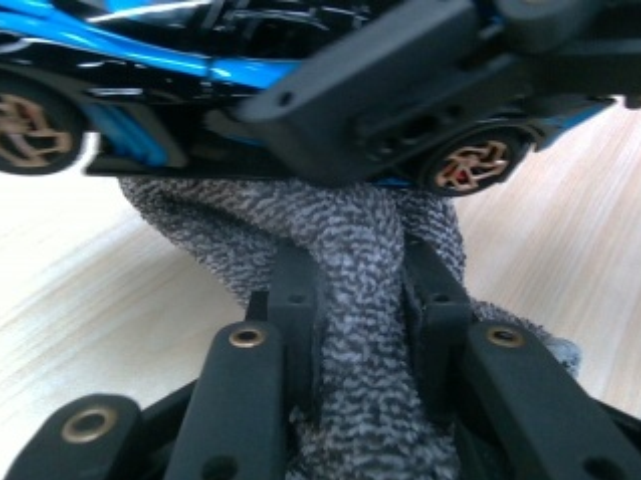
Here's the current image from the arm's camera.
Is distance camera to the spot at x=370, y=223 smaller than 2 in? No.
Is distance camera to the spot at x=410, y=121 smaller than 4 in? Yes.
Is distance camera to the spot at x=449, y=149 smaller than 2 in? No.
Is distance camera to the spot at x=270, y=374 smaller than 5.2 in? Yes.
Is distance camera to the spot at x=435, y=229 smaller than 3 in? No.
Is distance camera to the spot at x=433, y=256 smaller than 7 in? Yes.
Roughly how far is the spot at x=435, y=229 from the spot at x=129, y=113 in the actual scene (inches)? Approx. 2.7 in.
